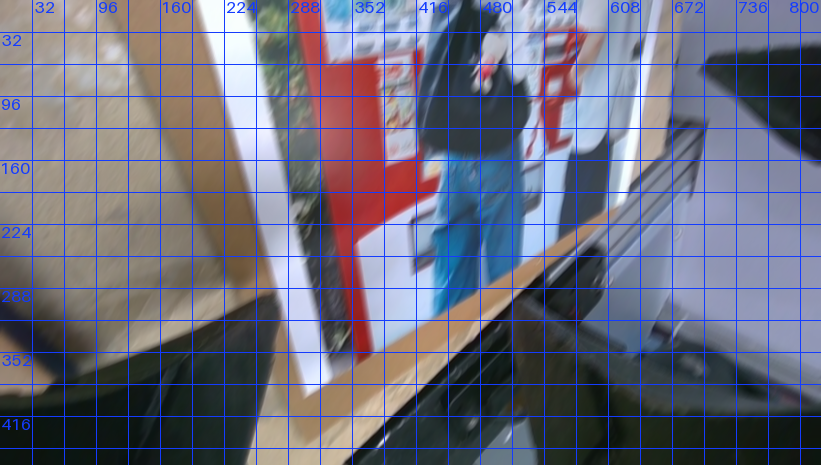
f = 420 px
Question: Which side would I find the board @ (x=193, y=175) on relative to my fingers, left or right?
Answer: left

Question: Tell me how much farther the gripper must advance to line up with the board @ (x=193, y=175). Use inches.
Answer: ~1.0 in

